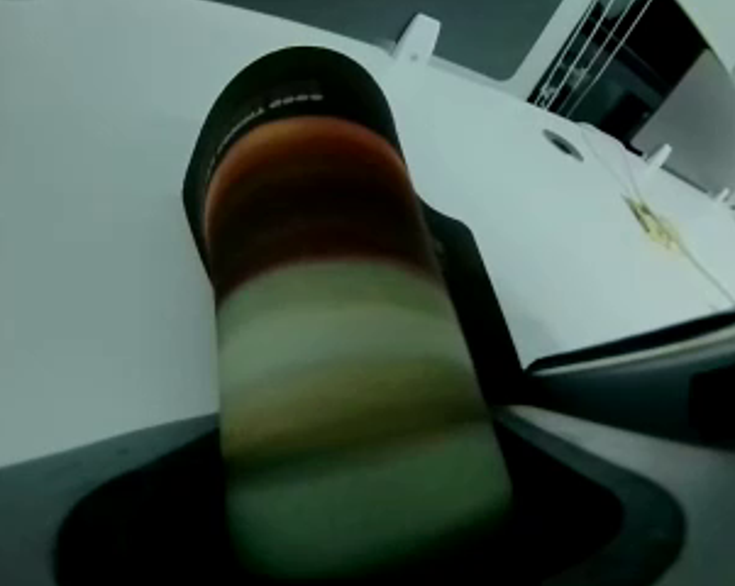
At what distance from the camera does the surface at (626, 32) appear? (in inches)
25.5 in.
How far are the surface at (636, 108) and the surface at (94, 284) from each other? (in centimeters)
139.4 cm.
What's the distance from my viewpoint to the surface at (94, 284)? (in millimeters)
115 mm.
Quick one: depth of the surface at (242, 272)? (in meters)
0.096 m.
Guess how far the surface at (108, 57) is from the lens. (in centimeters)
17.9 cm.
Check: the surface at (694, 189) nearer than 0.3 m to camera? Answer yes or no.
No.
